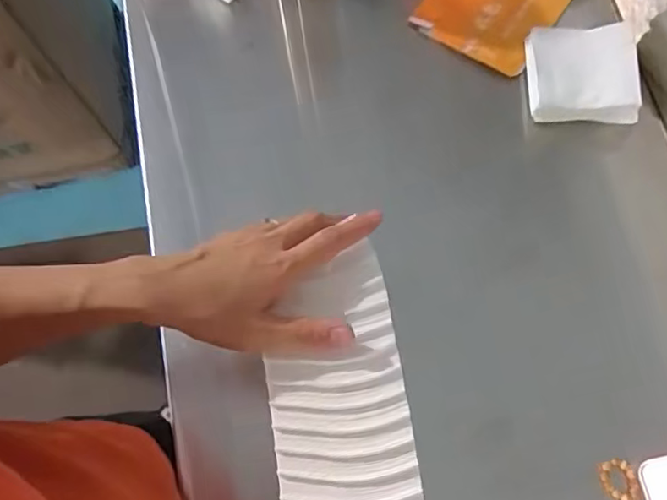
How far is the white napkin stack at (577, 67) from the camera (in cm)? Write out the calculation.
Edges: (525, 74), (640, 74)
Physical size ≈ 11.1 cm
Size in the image = 640 - 525 = 115 px
Focal length ≈ 580 px
Distance = focal length × physical size / size in the image = 580 × 11.1 / 115 = 56.0 cm
